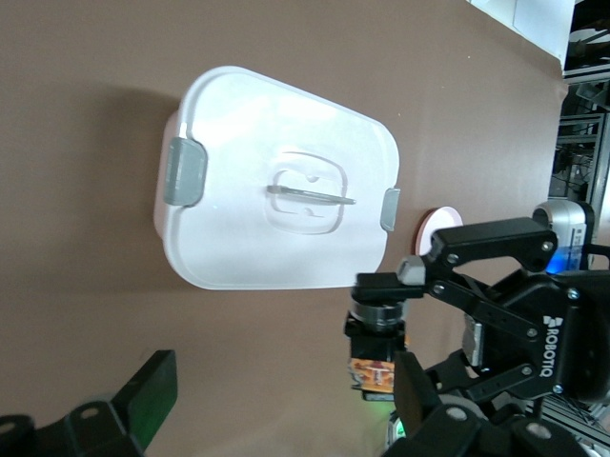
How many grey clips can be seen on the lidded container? Two
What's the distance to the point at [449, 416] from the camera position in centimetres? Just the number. 10.4
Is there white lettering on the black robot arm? Yes
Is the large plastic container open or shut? Shut
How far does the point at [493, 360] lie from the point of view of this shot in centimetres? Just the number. 26.1
